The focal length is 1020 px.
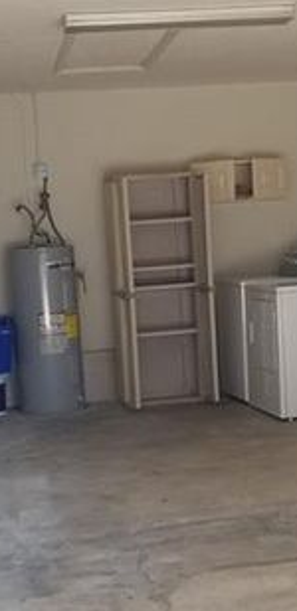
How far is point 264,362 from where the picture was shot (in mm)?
7131

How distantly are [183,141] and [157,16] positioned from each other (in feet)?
8.74

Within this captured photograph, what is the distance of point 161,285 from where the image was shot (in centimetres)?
782

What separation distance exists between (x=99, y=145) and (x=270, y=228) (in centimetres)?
152

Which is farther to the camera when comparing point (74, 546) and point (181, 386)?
point (181, 386)

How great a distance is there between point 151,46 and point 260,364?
7.57ft

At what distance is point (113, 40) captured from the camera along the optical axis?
617 cm

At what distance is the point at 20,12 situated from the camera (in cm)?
526

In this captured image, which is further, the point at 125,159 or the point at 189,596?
the point at 125,159

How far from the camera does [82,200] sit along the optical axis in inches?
321

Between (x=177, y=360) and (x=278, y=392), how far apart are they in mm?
1385

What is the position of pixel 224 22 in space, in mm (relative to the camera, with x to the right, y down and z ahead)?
(422, -1550, 5752)

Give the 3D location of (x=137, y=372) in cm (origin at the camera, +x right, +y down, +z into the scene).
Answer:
(-8, 52, 783)

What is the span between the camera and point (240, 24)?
586cm

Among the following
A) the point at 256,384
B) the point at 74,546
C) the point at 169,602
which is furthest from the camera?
the point at 256,384

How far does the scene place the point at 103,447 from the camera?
6362mm

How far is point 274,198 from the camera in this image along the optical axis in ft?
27.1

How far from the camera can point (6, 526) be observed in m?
4.72

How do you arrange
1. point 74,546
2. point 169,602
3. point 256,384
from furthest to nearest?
point 256,384, point 74,546, point 169,602

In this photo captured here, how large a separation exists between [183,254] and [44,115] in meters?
1.51

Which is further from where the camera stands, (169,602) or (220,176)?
(220,176)

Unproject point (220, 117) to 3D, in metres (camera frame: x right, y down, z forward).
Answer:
(0.57, -1.48, 8.21)

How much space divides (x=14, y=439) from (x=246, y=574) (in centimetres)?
317
